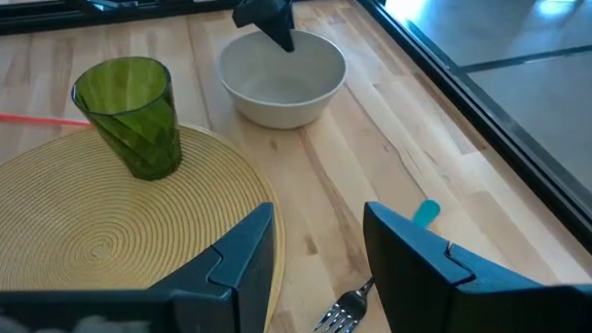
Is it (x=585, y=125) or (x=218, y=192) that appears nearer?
(x=218, y=192)

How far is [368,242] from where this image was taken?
0.101 m

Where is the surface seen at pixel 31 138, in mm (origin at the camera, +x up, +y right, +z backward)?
(36, -333, -415)

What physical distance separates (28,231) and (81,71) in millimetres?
276

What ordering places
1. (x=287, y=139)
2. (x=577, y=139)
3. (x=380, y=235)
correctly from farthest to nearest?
1. (x=577, y=139)
2. (x=287, y=139)
3. (x=380, y=235)

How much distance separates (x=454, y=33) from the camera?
2283mm

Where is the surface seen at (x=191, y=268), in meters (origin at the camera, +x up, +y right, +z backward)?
(-0.020, -0.020, -0.065)

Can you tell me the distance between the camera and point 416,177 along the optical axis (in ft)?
1.324

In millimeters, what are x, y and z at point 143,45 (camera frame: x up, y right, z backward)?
(202, -255, -553)

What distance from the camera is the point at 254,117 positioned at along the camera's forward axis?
42.5 cm

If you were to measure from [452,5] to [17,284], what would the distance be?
297.7 cm

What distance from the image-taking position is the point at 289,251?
338mm

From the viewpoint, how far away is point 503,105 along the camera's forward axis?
1855 millimetres

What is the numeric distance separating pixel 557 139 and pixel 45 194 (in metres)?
2.118

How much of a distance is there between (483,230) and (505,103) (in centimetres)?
183.5

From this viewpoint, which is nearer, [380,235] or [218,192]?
[380,235]

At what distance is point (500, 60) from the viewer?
2.117 meters

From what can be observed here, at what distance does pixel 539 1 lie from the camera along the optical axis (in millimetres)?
2649

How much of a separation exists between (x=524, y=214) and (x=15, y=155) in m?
0.599

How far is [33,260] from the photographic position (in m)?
0.317

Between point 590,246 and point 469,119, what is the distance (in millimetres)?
202

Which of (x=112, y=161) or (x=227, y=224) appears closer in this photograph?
(x=227, y=224)

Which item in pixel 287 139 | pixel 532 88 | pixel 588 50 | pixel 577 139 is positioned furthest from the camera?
pixel 588 50
